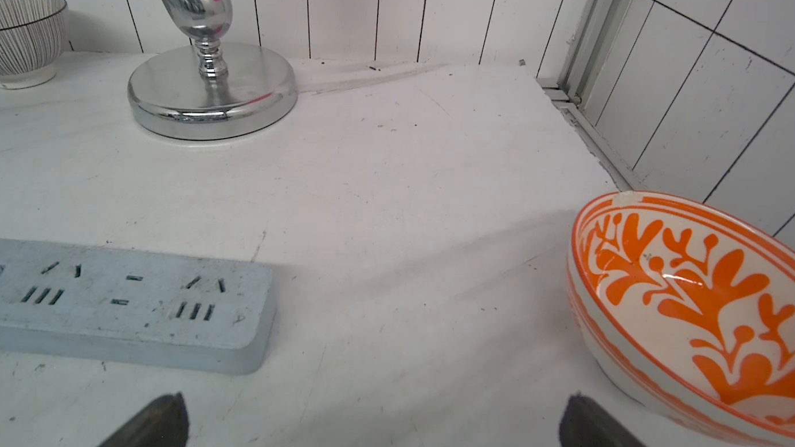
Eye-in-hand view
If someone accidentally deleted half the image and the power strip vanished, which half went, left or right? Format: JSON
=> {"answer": "left"}
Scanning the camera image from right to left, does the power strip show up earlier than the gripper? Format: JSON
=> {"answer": "no"}
